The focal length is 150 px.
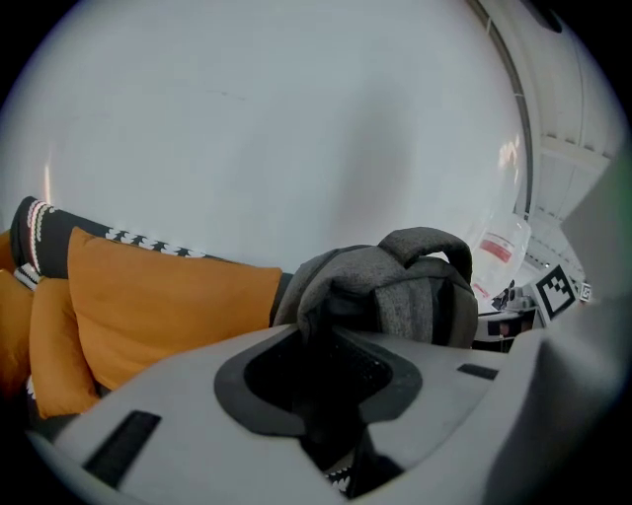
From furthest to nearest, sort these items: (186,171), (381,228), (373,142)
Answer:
1. (381,228)
2. (373,142)
3. (186,171)

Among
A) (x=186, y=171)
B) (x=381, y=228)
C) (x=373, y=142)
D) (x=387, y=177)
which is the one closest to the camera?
(x=186, y=171)

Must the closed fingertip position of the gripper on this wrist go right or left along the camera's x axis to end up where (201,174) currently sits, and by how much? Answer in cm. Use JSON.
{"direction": "left", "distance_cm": 24.3}

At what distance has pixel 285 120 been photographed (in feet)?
0.79

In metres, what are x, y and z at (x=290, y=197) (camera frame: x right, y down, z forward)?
(-0.056, -0.125, 0.325)

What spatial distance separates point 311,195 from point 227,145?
21.1 cm

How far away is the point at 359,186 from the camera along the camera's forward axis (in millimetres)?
356

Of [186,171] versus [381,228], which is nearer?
[186,171]

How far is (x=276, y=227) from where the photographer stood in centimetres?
34.9

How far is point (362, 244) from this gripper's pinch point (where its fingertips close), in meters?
0.37

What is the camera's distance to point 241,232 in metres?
0.33

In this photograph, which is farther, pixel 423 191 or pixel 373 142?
pixel 423 191

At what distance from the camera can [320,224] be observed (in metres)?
0.38

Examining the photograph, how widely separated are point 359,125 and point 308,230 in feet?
0.94

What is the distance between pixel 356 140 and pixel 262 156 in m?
0.22

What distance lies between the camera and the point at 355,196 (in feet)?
1.20

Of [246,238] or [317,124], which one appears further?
[246,238]

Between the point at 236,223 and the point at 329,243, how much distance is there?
243 millimetres

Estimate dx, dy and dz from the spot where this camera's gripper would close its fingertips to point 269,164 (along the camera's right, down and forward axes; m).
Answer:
(-0.105, -0.239, 0.167)

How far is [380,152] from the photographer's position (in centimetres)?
32.2

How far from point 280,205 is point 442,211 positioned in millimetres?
627

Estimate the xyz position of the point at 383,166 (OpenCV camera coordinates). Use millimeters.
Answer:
(180, -230, 343)

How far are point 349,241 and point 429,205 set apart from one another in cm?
34.5

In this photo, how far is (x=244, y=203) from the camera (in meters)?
0.30

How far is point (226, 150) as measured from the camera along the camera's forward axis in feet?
0.78

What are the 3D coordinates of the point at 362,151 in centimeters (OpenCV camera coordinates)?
(11.4, -24.6, 31.2)
